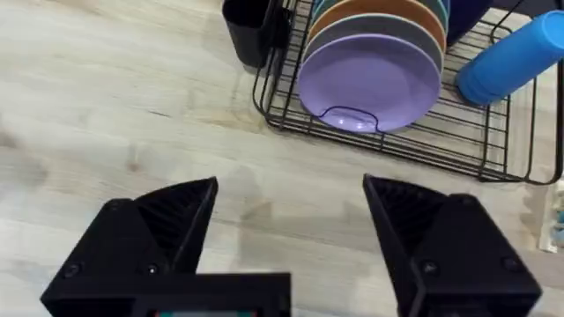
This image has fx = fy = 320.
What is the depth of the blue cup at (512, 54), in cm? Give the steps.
Physical size: about 6.8 cm
Edge pixels: (502, 38), (530, 80)
Apparent size = sqrt((530 - 502)^2 + (80 - 38)^2) = 50 px
Distance = focal length * physical size / apparent size = 320 * 6.8 / 50 = 43.5 cm
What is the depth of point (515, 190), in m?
0.489
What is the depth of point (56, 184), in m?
0.436
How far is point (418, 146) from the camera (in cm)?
49.6
